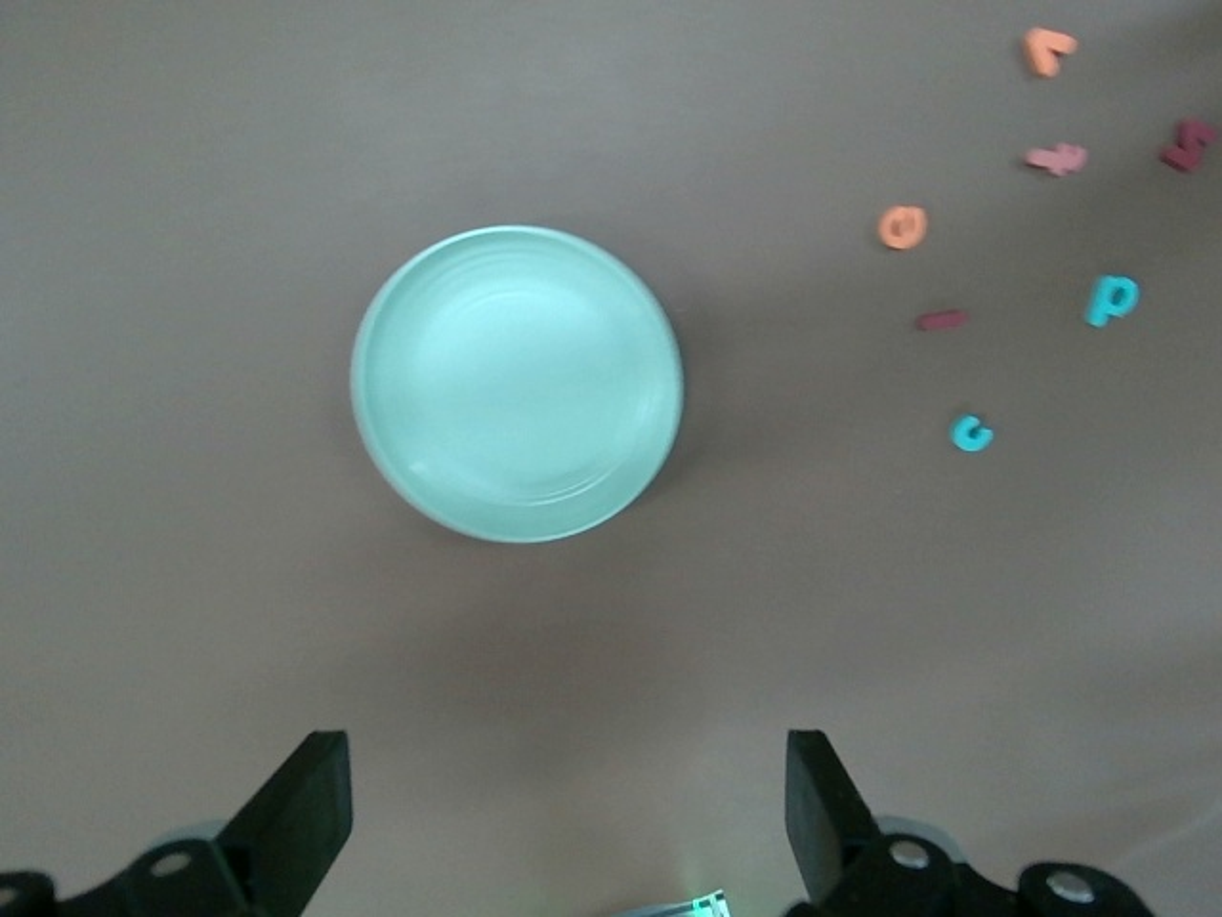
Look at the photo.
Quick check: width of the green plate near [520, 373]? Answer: 19.8 centimeters
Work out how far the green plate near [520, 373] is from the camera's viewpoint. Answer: 46.8 centimeters
